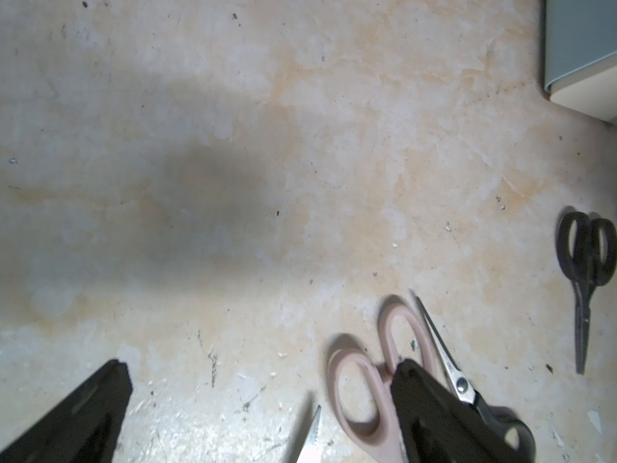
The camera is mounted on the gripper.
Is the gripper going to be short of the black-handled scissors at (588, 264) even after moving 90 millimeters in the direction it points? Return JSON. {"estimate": true}
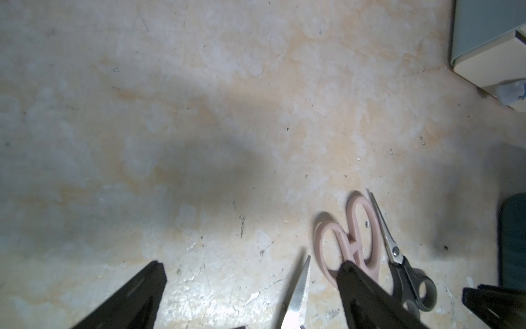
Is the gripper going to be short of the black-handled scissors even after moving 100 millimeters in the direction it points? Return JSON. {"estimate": false}
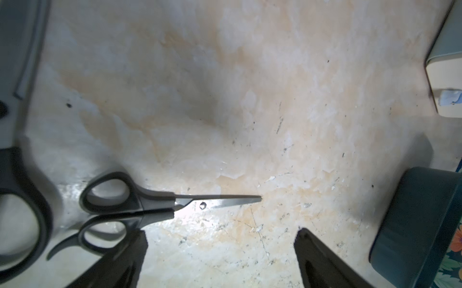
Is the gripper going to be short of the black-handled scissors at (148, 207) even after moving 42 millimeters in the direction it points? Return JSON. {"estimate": false}
